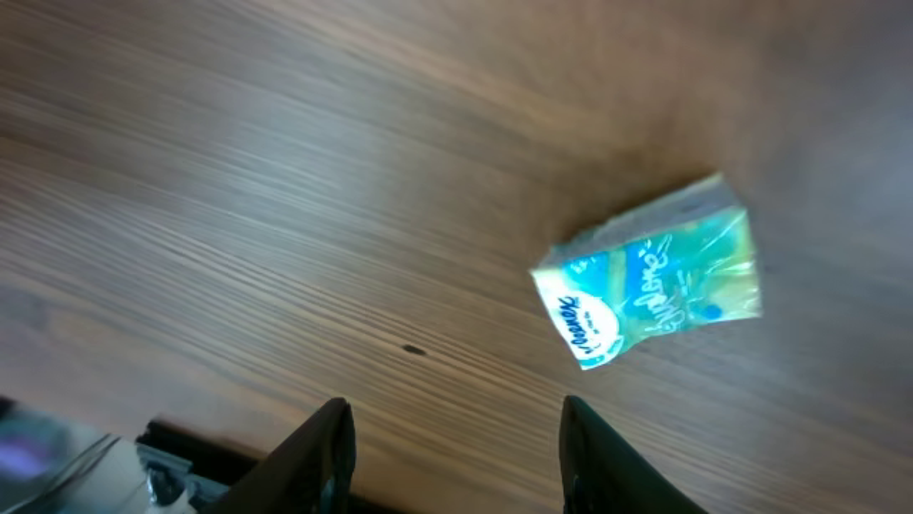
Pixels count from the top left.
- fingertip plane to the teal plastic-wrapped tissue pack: 7 centimetres
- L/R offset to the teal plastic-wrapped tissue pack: right: 7 centimetres
